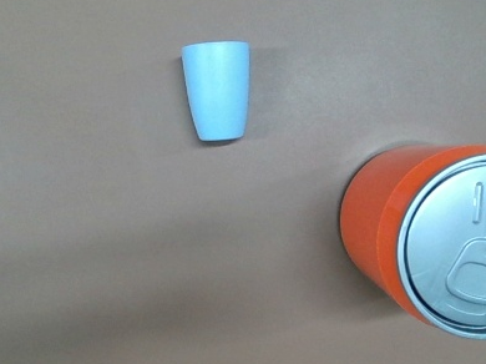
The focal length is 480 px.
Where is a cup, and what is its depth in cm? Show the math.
Location: (216, 65)
Endpoints: (215, 43), (215, 140)
Size in pixels = 140 - 43 = 97 px
Physical size: about 10.9 cm
Distance = focal length * physical size / size in pixels = 480 * 10.9 / 97 = 53.9 cm
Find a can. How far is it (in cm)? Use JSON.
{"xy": [467, 232], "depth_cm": 42.3}
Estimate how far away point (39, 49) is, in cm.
59.6
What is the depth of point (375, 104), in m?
0.604
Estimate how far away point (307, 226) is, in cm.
63.0
